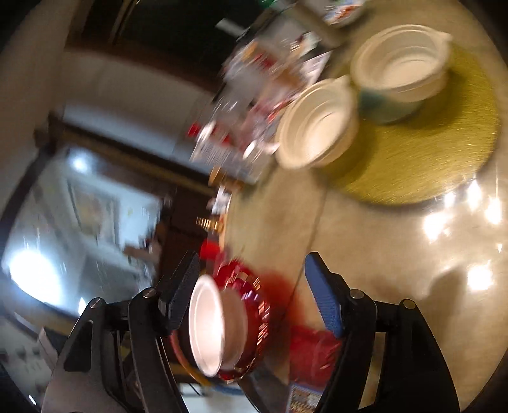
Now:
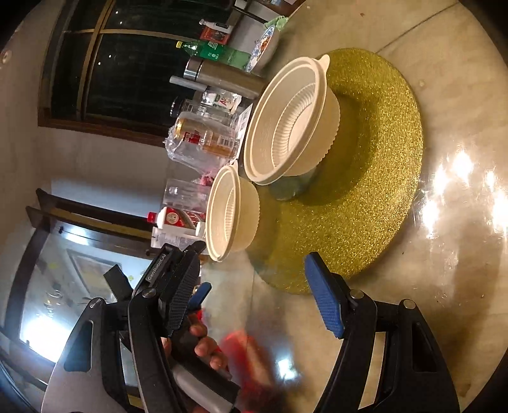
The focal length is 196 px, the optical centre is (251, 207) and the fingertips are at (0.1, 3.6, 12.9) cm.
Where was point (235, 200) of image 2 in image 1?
[336, 110]
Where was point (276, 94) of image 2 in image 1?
[386, 41]
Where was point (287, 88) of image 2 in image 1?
[394, 42]
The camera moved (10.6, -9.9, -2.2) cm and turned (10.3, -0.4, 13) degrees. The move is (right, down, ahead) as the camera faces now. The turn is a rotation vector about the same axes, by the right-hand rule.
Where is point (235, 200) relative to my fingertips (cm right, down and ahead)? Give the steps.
Same point in image 1: (336, 110)
Lens distortion: too large to triangulate
Estimated depth ≈ 23.1 cm
Right of the camera = (x − centre x) × depth ÷ focal length = (235 − 251) × 23.1 ÷ 196 = -1.9 cm
Down from the camera = (y − centre y) × depth ÷ focal length = (200 − 207) × 23.1 ÷ 196 = -0.8 cm
Offset = (right, down, depth) − fingertips = (-1.9, -0.8, 23.1) − (0.1, 3.6, 12.9) = (-2.0, -4.4, 10.2) cm
If I closed now, would that point be between the fingertips? no
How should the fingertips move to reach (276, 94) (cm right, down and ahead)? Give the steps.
Same point in image 1: (386, 41)
Lens distortion: too large to triangulate
Estimated depth ≈ 21.7 cm
Right of the camera ≈ 3.1 cm
Down from the camera ≈ -14.4 cm
Offset = (right, down, depth) − fingertips = (3.1, -14.4, 21.7) − (0.1, 3.6, 12.9) = (3.0, -18.0, 8.8) cm
If I closed now, would that point be between the fingertips? no
